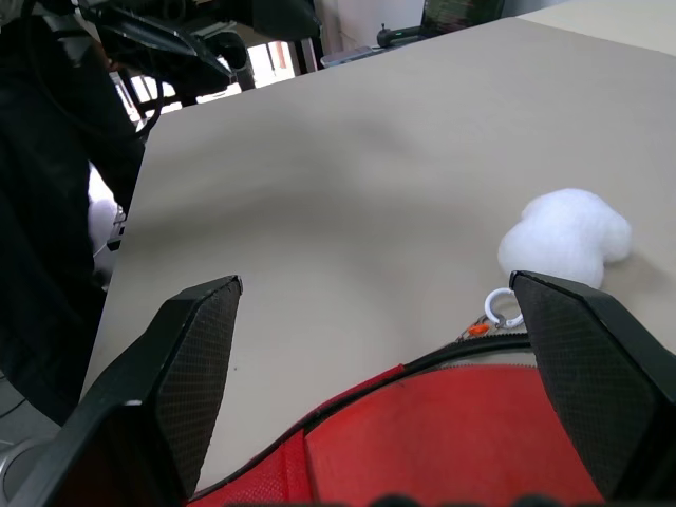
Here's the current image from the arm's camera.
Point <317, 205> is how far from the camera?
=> ~32.4 cm
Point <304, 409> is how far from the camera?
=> ~19.6 cm
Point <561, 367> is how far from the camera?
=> ~8.2 cm
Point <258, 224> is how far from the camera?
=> ~31.9 cm
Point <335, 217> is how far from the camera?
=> ~30.9 cm
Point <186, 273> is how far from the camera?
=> ~29.3 cm
